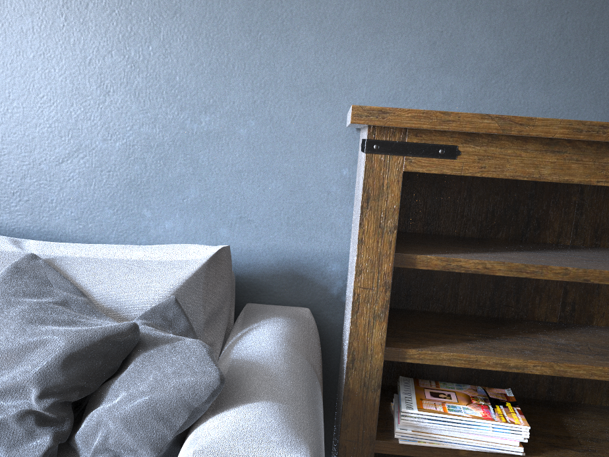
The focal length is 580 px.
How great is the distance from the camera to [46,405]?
43.5 inches

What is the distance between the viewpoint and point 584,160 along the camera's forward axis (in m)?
1.28

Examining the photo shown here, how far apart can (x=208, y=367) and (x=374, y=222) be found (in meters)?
0.50

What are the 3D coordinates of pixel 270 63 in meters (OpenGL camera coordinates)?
(-0.10, 0.47, -1.70)

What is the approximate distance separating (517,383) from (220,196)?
3.46ft

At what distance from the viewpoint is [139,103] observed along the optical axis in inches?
68.3

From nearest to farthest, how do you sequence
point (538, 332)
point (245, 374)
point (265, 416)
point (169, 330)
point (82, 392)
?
point (265, 416) → point (82, 392) → point (245, 374) → point (169, 330) → point (538, 332)

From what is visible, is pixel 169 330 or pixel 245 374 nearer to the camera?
pixel 245 374

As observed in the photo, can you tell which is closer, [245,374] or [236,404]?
[236,404]

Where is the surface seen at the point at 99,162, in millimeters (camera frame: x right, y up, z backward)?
(-623, 200, -1767)

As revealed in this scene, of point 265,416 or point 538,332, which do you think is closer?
point 265,416

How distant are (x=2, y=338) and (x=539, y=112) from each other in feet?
4.87

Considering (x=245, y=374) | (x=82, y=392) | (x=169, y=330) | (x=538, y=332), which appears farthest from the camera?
(x=538, y=332)

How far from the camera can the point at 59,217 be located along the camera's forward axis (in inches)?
70.9

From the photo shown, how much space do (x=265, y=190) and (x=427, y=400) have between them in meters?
0.75

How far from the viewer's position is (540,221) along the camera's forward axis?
1681 millimetres

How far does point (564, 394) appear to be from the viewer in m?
1.75

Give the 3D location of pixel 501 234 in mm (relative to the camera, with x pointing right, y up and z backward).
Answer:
(567, -17, -1692)

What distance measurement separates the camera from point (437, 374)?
1.77m

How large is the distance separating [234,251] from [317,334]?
36 centimetres

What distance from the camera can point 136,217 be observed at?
70.3 inches

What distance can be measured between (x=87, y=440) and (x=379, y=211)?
2.52 ft

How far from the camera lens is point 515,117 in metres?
1.23
